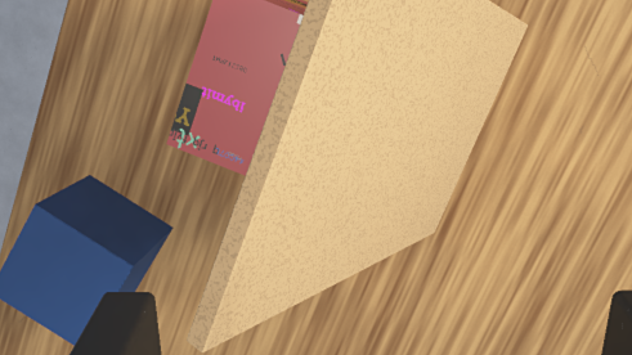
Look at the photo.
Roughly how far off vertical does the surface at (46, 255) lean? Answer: About 90°.
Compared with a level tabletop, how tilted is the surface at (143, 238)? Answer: About 90°.
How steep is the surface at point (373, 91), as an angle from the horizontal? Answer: About 66°.
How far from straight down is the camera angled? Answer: About 17°.
